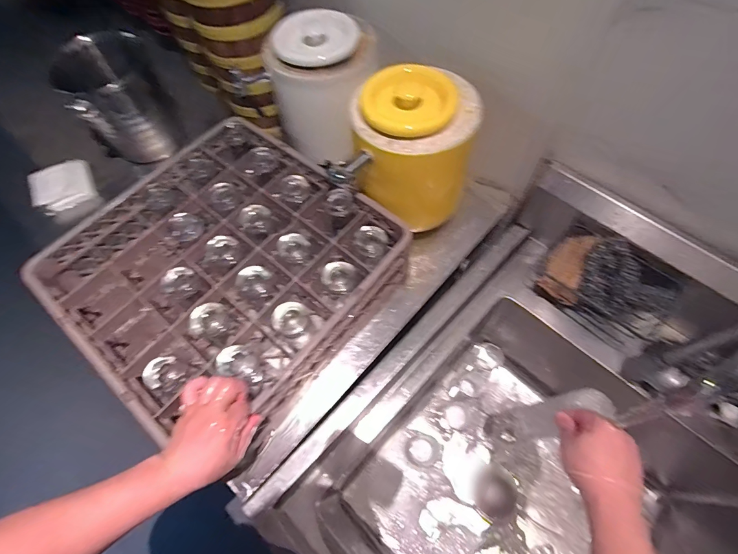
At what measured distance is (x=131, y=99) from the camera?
2.648ft

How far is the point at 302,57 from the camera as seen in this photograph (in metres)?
0.675

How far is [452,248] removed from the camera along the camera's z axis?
2.548ft

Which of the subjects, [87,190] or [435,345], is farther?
[87,190]

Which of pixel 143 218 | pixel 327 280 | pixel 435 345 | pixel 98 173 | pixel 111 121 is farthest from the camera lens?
pixel 98 173

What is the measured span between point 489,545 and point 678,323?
0.580 meters

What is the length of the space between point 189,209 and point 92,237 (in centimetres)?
19.0

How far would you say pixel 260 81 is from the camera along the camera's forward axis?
710 millimetres

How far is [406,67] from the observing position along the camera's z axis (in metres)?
0.581

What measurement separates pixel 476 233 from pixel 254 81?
54.5 cm

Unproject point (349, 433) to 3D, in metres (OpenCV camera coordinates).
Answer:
(-0.032, 0.262, 0.604)

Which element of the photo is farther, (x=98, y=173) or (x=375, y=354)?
(x=98, y=173)

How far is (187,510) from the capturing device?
1.224 metres

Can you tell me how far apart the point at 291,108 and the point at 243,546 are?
4.610 ft

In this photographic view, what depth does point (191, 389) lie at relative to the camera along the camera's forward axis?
0.473m

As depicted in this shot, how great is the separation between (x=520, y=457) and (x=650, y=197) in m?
0.609

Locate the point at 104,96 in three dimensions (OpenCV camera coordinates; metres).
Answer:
(-0.565, -0.387, 0.775)

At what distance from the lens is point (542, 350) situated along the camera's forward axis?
2.809 ft

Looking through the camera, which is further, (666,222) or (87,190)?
(87,190)

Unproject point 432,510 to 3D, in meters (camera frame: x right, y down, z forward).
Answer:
(0.140, 0.512, 0.795)

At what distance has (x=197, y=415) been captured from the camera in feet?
1.488

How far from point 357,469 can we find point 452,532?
0.786 feet

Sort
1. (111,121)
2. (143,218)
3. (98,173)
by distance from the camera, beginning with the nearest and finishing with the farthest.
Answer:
1. (143,218)
2. (111,121)
3. (98,173)
